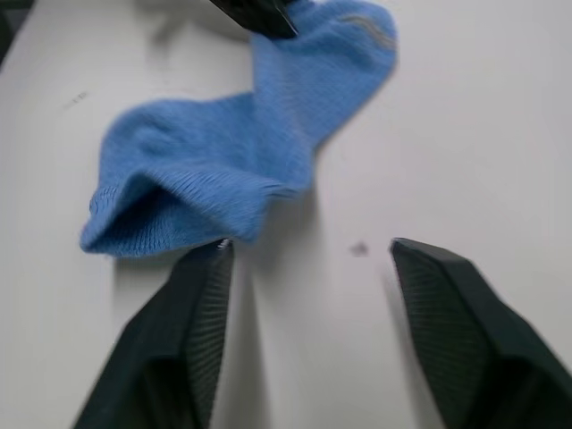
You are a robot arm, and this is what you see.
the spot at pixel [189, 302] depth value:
6.9cm.
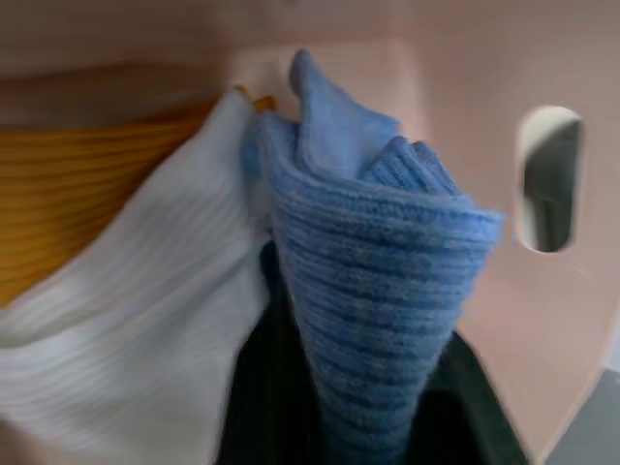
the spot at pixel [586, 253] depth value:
18.9cm.
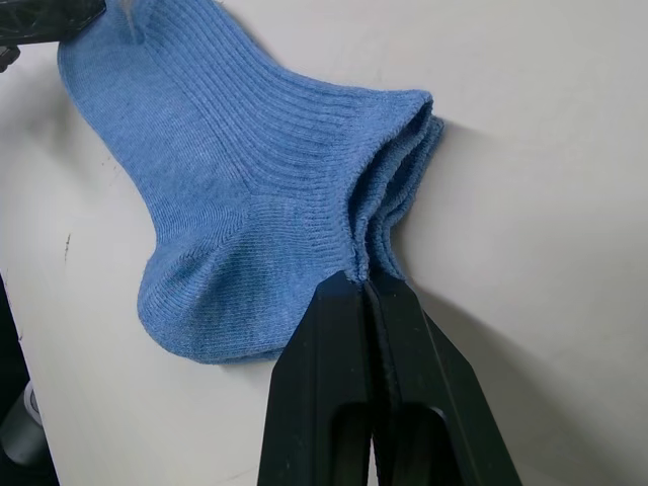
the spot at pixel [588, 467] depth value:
7.9cm.
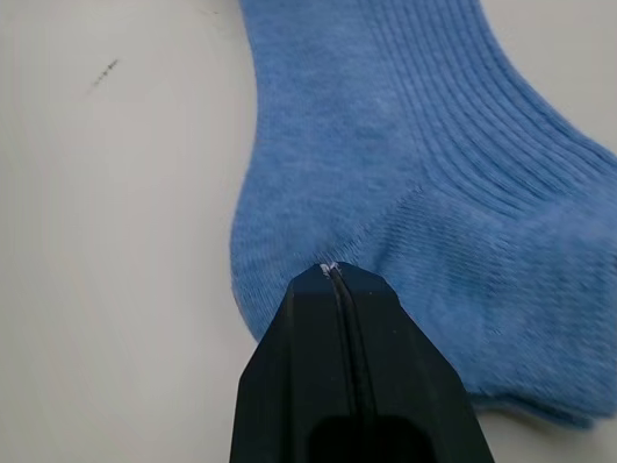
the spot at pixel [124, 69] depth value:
15.3cm.
